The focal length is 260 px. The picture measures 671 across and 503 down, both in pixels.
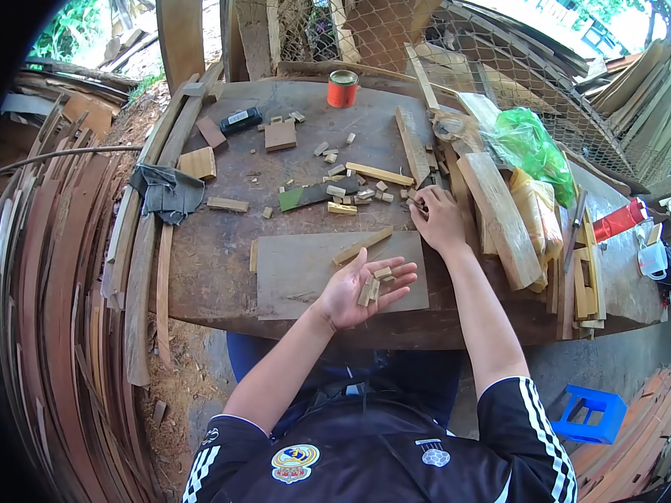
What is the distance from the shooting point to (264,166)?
1.779 ft

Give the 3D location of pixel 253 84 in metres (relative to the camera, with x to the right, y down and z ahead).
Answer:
(-0.261, -0.499, 0.628)

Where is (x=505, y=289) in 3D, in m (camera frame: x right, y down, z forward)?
(0.381, 0.085, 0.487)

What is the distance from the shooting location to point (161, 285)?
1.411 ft

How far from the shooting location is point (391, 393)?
1.475ft

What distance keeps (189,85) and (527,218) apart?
962 mm

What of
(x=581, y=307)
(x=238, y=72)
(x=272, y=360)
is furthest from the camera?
(x=238, y=72)

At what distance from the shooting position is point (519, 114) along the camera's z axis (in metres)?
0.521

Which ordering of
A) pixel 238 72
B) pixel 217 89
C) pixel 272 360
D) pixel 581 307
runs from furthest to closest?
pixel 238 72 → pixel 217 89 → pixel 581 307 → pixel 272 360

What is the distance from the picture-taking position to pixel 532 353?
1.066 m

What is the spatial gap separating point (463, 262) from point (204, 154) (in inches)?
23.33

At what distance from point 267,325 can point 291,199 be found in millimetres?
252

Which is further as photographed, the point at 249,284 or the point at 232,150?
the point at 232,150

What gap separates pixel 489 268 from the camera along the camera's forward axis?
19.55 inches

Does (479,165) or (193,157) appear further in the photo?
(193,157)

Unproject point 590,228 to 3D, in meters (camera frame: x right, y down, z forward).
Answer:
(0.784, -0.084, 0.502)

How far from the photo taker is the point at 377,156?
0.566 meters

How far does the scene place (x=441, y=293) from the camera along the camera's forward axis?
1.526 feet

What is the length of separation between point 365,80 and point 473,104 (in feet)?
1.242

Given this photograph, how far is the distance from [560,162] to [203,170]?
96.0cm

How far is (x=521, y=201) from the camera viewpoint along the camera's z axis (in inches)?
19.25

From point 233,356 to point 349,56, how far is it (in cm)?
171.2
